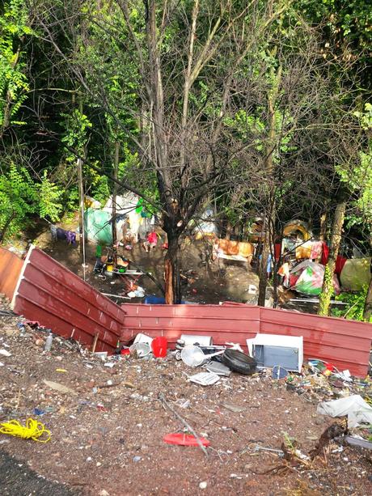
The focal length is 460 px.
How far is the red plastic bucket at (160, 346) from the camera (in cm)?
783.2
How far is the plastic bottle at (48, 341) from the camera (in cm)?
669.7
